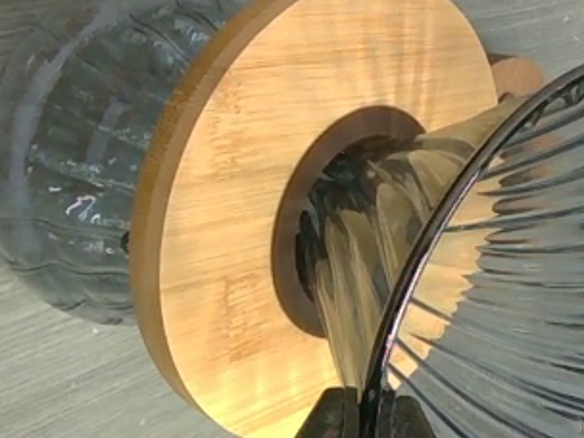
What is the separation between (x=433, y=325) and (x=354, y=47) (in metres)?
0.07

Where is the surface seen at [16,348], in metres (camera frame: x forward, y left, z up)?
(0.277, 0.089, -0.043)

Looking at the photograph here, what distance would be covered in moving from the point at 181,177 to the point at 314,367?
69 millimetres

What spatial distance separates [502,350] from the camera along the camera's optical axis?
201 millimetres

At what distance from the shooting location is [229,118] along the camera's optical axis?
0.17 meters

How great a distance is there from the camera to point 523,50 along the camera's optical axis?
43.2 cm

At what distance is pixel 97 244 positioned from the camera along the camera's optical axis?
0.28 metres

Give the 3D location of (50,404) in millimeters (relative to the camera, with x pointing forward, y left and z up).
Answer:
(292, 83, -65)

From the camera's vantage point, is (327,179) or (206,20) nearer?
(327,179)

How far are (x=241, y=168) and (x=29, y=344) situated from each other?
5.44 inches

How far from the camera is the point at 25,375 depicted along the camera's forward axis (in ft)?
0.92

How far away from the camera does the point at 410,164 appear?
177 millimetres

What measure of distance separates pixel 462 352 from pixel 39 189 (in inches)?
5.63

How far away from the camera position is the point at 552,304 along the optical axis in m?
0.20

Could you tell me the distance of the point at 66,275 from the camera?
0.28 metres

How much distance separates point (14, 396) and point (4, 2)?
12.4 cm

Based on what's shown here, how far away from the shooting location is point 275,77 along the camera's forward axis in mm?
177

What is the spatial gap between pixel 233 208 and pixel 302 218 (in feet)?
0.07

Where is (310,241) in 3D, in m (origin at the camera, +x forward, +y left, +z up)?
(0.195, -0.005, -0.005)
